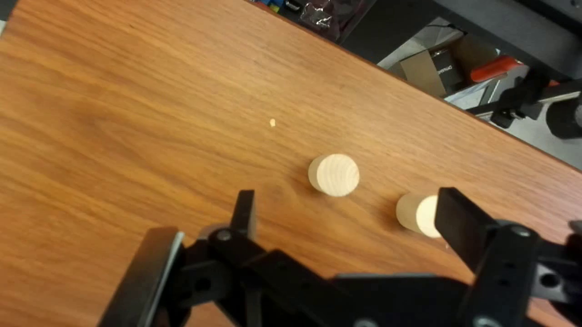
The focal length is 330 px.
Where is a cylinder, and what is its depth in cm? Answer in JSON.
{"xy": [337, 175], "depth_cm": 23.5}
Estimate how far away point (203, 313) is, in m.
0.25
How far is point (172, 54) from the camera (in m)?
0.24
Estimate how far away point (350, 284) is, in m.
0.09
